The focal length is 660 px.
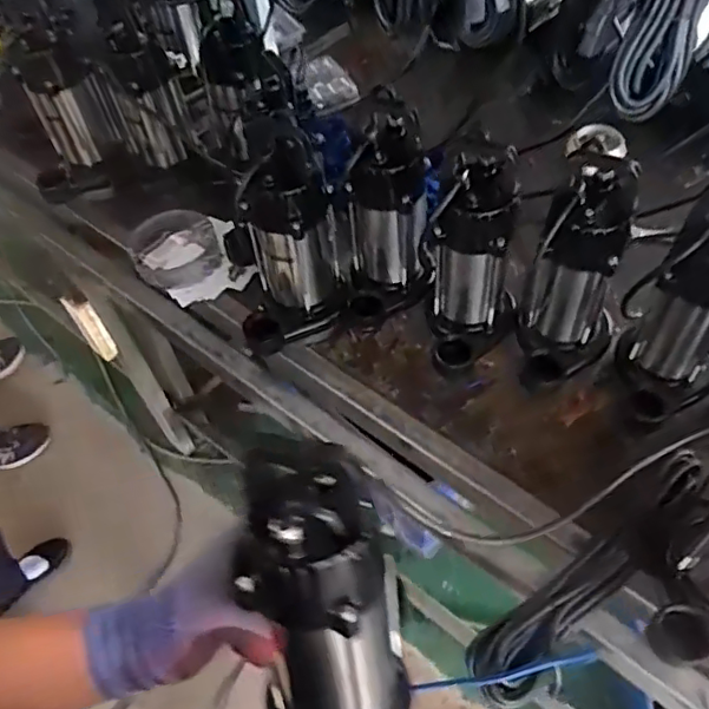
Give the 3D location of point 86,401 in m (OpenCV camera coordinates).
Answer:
(-0.769, 0.137, 1.920)

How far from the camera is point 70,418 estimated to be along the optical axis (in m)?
1.904

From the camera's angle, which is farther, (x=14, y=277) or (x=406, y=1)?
(x=14, y=277)

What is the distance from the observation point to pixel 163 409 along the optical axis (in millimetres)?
1607

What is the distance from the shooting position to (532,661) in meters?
0.667

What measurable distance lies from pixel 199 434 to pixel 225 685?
577 millimetres

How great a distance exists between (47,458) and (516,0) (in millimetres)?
1755

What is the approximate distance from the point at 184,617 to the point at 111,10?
2.950 feet

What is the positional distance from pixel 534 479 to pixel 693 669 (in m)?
0.262

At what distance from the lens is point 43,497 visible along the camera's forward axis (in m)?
1.962

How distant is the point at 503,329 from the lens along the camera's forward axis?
88.1 cm

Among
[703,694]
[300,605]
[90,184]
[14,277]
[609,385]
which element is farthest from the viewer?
[14,277]

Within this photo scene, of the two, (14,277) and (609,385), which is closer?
(609,385)

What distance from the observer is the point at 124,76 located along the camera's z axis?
1011mm

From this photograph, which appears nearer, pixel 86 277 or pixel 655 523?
pixel 655 523

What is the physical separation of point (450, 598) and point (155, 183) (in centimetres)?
108.1

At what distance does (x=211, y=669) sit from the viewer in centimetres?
136.3

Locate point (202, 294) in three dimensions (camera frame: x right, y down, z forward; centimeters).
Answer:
(-23.5, -9.2, 103.4)

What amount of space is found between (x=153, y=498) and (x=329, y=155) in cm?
135.4

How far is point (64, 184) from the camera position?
110.2 cm

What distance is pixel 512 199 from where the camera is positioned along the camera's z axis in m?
0.715

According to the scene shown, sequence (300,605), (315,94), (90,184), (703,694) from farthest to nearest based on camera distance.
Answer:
(315,94) > (90,184) > (703,694) > (300,605)

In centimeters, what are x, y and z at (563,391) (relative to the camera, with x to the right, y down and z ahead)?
(27.5, 4.8, 86.3)
